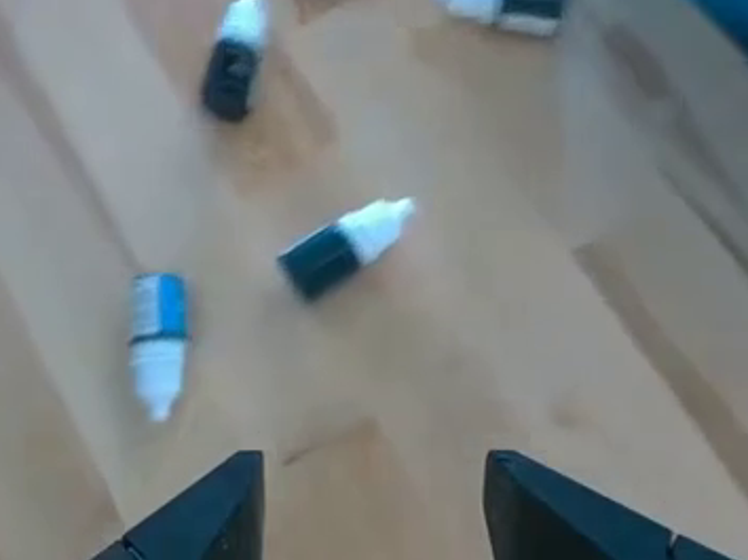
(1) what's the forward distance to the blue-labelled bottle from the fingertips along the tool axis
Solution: 11.6 centimetres
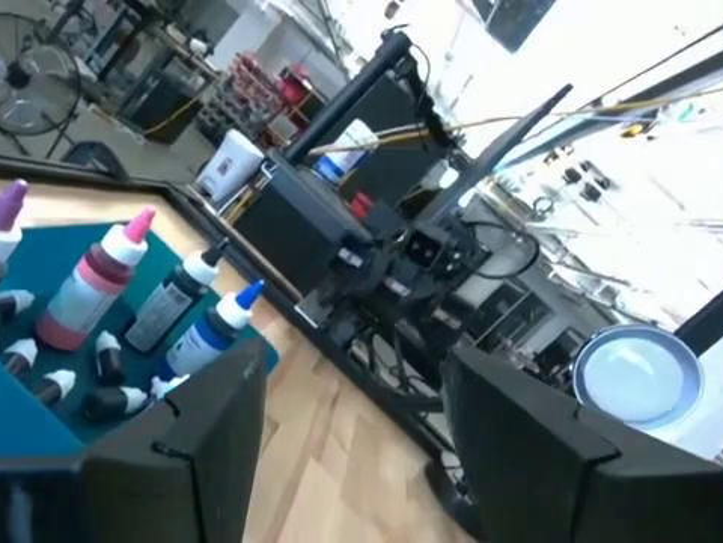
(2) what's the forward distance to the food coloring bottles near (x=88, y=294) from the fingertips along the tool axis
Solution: 21.8 centimetres
